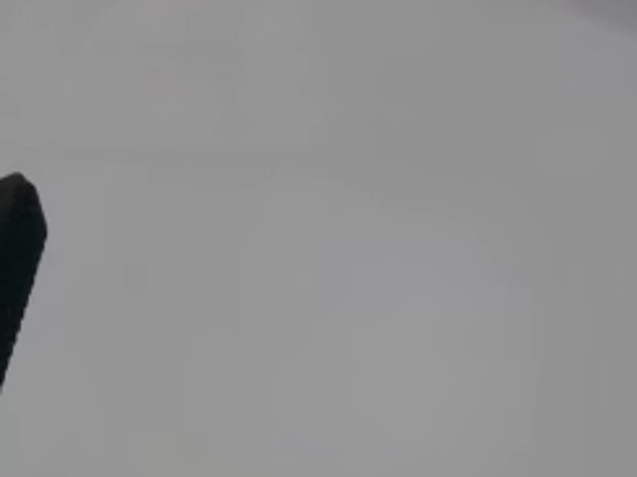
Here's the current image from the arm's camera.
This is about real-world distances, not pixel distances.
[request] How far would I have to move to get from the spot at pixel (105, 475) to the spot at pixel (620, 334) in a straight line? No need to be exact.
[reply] Approx. 18 centimeters
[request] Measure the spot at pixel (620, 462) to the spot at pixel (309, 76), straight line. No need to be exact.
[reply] Approx. 22 centimeters
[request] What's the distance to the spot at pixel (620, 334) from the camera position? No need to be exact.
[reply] Approx. 30 centimeters
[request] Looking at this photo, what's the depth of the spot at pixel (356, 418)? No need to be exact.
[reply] Approx. 27 centimeters
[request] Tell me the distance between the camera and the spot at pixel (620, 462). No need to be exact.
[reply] Approx. 26 centimeters
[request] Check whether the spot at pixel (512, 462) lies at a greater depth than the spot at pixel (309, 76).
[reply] No
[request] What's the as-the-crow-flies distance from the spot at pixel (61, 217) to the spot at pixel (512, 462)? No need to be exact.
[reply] Approx. 18 centimeters
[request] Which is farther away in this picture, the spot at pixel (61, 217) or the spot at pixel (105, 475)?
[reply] The spot at pixel (61, 217)
